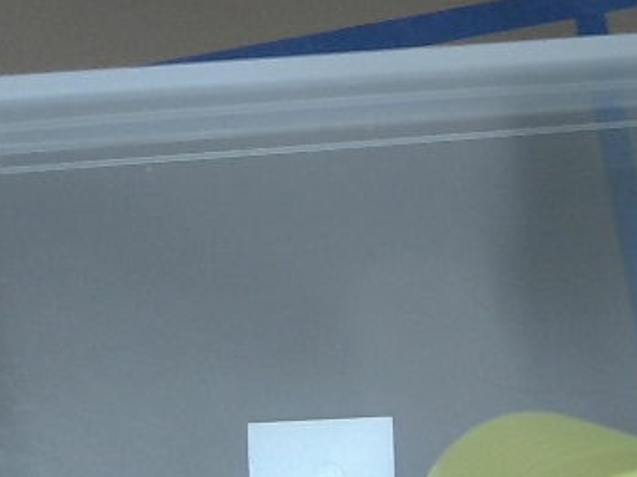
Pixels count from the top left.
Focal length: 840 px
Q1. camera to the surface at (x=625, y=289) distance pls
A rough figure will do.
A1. 26 centimeters

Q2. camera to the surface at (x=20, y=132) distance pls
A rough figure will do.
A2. 26 centimeters

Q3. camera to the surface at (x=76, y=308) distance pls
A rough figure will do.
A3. 26 centimeters

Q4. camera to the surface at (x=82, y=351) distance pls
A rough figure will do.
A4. 26 centimeters

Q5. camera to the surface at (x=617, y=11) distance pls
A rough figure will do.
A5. 25 centimeters

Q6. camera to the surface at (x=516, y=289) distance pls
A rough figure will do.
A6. 26 centimeters

